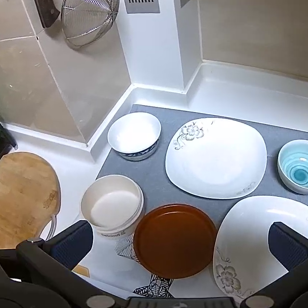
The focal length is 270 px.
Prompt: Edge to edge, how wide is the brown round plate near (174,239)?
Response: 14.2 cm

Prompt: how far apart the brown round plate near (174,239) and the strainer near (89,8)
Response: 43.8 cm

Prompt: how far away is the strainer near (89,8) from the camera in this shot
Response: 39.8 cm

